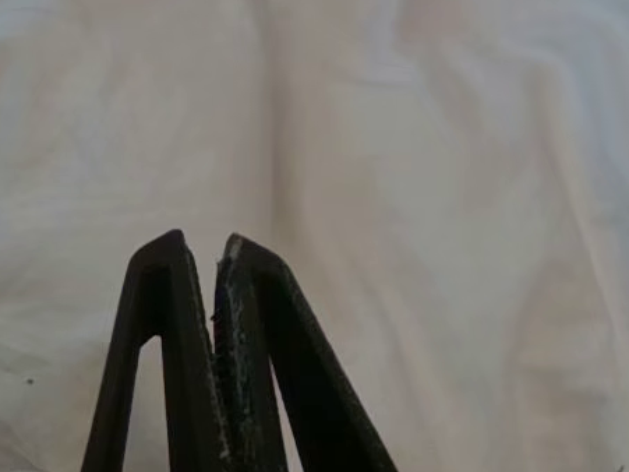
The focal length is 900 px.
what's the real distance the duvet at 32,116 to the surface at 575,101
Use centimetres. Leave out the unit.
20.4
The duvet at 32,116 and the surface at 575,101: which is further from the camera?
surface at 575,101
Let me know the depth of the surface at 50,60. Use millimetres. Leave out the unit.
255
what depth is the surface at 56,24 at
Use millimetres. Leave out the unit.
259
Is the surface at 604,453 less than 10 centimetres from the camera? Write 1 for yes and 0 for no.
0
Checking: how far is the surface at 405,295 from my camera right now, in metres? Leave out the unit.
0.306
